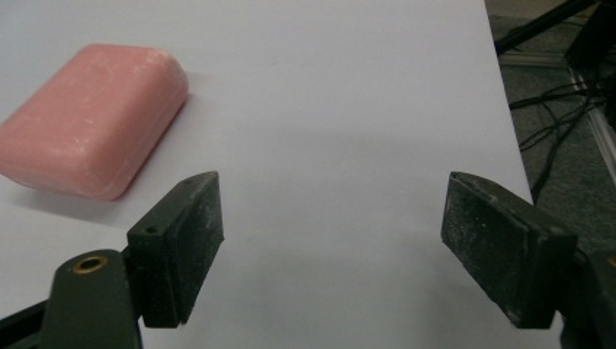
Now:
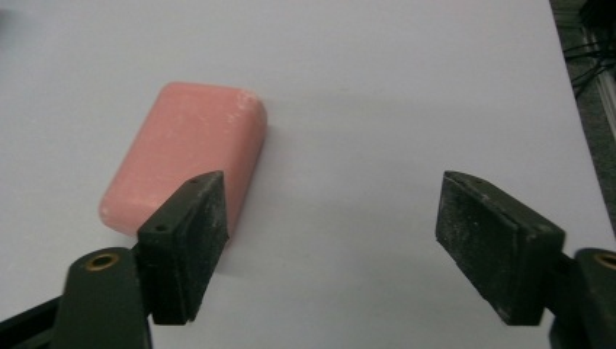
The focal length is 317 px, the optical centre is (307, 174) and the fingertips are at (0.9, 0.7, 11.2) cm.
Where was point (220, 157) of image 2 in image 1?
[117, 102]
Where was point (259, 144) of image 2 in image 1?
[176, 106]
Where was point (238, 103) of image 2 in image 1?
[148, 58]
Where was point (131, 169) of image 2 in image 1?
[27, 111]
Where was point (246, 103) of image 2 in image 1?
[155, 58]
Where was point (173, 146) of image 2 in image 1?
[74, 92]
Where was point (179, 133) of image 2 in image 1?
[83, 81]
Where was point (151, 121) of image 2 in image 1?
[61, 72]
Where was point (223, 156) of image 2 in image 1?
[121, 100]
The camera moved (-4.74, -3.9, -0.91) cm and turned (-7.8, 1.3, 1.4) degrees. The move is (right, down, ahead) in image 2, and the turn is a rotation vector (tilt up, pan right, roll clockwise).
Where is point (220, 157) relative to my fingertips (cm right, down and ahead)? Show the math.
Match in image 1: (117, 102)
Lens distortion: small
Corrected for the turn = (117, 102) rotated by (7.8, -1.3, -1.4) degrees = (97, 59)
Shift in x = 97 - 220 = -123 px
Pixels from centre = 97 - 307 = -210 px
Depth = (focal length * move right - pixels from centre * move ahead) / shift = (317 * (-4.74) - (-210) * (-0.91)) / (-123) = (-1502.58 - 191.1) / (-123) = -1693.68 / (-123) = 13.8 cm
Right of the camera = (x - centre x) * depth / focal length = (220 - 307) * 13.8 / 317 = -3.8 cm
Down from the camera = (y - centre y) * depth / focal length = (157 - 174) * 13.8 / 317 = -0.7 cm
From the fingertips = (right, down, depth) - fingertips = (-3.8, -0.7, 13.8) - (0.9, 0.7, 11.2) = (-4.7, -1.4, 2.6) cm
Would closing now pinch that exact spot? no
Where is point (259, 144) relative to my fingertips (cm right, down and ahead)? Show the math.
Match in image 1: (176, 106)
Lens distortion: small
Corrected for the turn = (176, 106) rotated by (7.8, -1.3, -1.4) degrees = (160, 62)
Shift in x = 160 - 259 = -99 px
Pixels from centre = 160 - 307 = -147 px
Depth = (focal length * move right - pixels from centre * move ahead) / shift = (317 * (-4.74) - (-147) * (-0.91)) / (-99) = (-1502.58 - 133.77) / (-99) = -1636.35 / (-99) = 16.5 cm
Right of the camera = (x - centre x) * depth / focal length = (259 - 307) * 16.5 / 317 = -2.5 cm
Down from the camera = (y - centre y) * depth / focal length = (144 - 174) * 16.5 / 317 = -1.6 cm
From the fingertips = (right, down, depth) - fingertips = (-2.5, -1.6, 16.5) - (0.9, 0.7, 11.2) = (-3.4, -2.3, 5.3) cm
Would closing now pinch that exact spot? no
